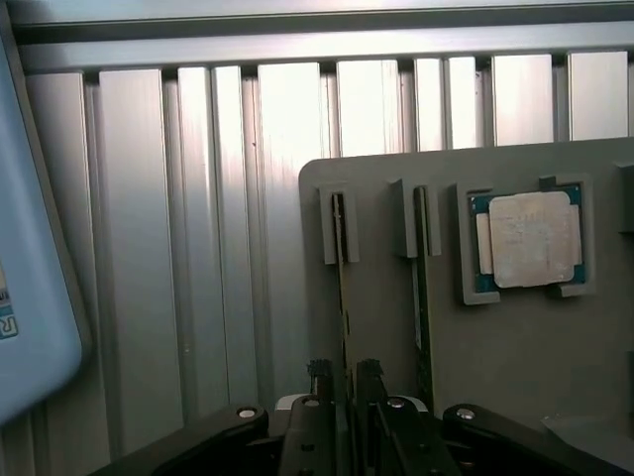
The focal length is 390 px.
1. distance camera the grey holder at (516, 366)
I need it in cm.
19.8 centimetres.
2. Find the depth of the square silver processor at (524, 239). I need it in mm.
181 millimetres.
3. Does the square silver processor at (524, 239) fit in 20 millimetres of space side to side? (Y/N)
N.
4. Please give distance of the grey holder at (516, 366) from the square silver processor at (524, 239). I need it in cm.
6.7 centimetres.
